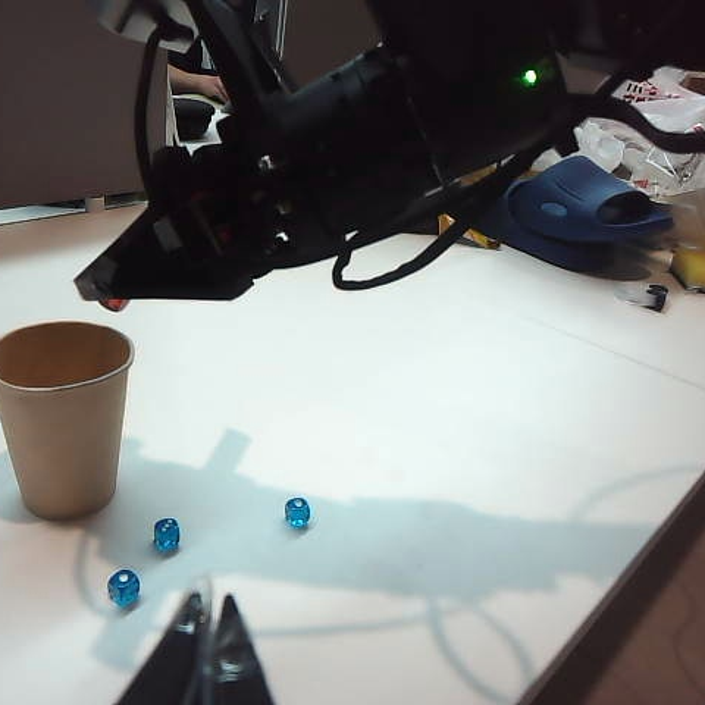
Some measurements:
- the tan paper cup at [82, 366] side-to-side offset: 4.2 inches left
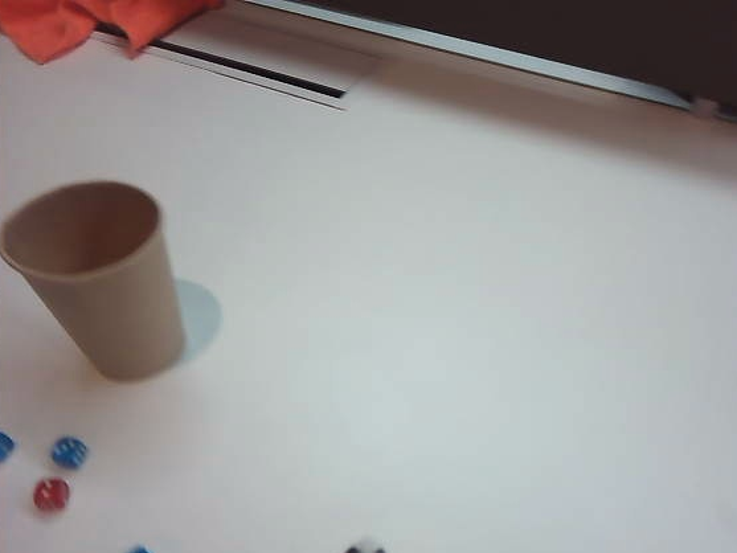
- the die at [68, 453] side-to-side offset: 6.8 inches left
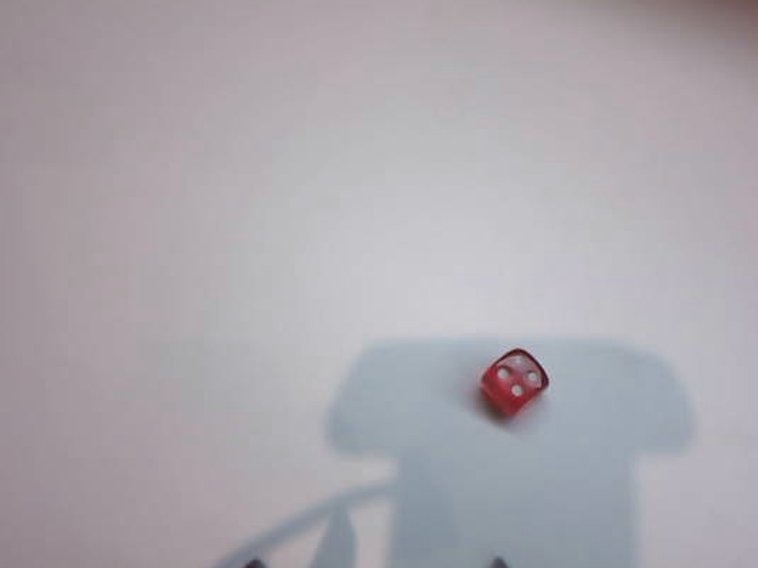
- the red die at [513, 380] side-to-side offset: 1.0 inches right
